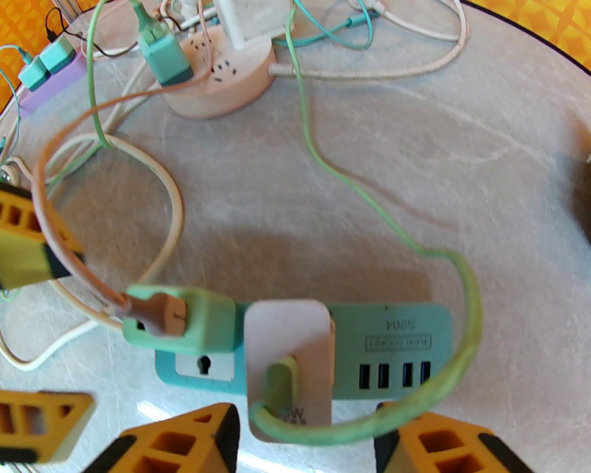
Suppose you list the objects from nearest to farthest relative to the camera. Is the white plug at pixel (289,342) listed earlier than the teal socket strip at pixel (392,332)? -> yes
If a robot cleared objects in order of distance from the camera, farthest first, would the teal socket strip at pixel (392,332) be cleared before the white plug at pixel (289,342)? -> yes
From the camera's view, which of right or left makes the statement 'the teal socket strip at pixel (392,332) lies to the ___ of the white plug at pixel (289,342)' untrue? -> left
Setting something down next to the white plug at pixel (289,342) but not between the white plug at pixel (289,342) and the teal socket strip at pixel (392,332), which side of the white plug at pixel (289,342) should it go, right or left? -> left
